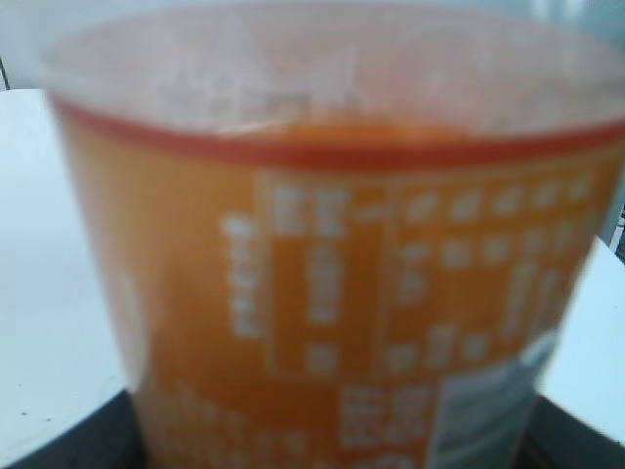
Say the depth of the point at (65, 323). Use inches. I'd say 8 inches.
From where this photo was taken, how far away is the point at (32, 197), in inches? 10 inches, roughly.
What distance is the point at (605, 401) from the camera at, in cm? Depth: 19 centimetres.
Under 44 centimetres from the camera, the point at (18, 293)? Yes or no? Yes.
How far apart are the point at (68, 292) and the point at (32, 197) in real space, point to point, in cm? It comes to 8 centimetres.
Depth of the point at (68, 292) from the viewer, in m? I'd estimate 0.21 metres.
